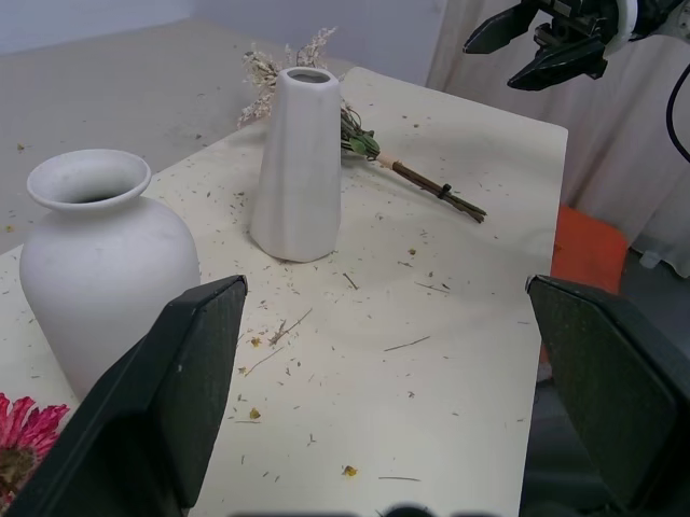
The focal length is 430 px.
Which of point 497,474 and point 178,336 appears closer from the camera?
point 178,336

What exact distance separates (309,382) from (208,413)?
19.8 cm

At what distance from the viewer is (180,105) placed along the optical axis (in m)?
0.558

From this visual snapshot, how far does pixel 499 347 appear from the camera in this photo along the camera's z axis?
0.313m

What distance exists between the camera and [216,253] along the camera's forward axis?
1.144ft

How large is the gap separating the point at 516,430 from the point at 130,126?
1.646 feet

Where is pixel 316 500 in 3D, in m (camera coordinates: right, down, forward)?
(-0.015, 0.124, 0.217)

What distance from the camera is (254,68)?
0.469 m

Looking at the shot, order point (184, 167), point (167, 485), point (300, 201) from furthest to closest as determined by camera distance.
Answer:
point (184, 167) → point (300, 201) → point (167, 485)

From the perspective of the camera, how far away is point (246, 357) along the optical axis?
27.7 centimetres

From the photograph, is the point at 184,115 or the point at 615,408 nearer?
the point at 615,408

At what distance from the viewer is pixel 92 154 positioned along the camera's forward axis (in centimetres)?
18.3

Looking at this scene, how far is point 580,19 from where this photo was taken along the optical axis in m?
0.339

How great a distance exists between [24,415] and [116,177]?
119 millimetres

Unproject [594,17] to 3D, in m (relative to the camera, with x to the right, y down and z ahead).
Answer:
(0.198, -0.192, 0.334)

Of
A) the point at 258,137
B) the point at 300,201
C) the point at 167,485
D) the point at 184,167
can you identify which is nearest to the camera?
the point at 167,485

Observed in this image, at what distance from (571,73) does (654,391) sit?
0.347 m

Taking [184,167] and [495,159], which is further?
[495,159]

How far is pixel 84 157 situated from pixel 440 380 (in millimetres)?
238

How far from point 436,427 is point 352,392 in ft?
0.180

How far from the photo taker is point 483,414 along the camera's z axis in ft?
0.879

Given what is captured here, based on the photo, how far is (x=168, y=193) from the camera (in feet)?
1.324

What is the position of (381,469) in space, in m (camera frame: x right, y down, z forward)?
(0.020, 0.116, 0.233)
